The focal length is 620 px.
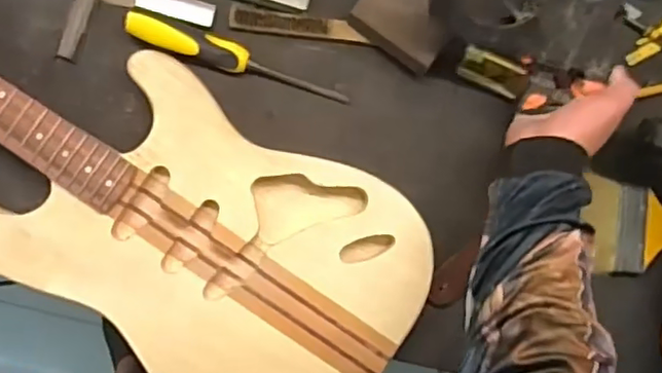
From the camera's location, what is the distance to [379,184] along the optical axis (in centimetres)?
66.2

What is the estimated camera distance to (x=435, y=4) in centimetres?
59.5

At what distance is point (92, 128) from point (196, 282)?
20.0 cm

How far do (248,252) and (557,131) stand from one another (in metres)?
0.328

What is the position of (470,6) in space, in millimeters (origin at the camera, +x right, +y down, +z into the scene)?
(132, -170, 600)

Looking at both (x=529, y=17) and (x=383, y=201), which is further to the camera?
(x=383, y=201)

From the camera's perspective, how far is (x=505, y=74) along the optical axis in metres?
0.703

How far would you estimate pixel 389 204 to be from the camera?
660mm

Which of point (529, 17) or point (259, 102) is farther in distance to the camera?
point (259, 102)

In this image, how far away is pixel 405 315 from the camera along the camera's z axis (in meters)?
0.645

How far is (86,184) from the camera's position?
62.6 centimetres

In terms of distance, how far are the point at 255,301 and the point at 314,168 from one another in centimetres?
15.2

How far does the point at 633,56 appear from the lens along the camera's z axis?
0.707 meters

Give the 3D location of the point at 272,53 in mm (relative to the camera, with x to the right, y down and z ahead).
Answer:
(-62, -142, 677)

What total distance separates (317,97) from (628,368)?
47.3cm

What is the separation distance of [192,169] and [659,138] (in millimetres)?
461

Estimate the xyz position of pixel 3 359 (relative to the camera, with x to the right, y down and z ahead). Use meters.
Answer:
(-0.754, 0.398, 1.423)

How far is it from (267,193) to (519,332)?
30.8cm

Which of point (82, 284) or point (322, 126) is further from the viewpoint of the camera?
point (322, 126)

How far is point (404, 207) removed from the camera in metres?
0.658

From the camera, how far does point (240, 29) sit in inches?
26.49
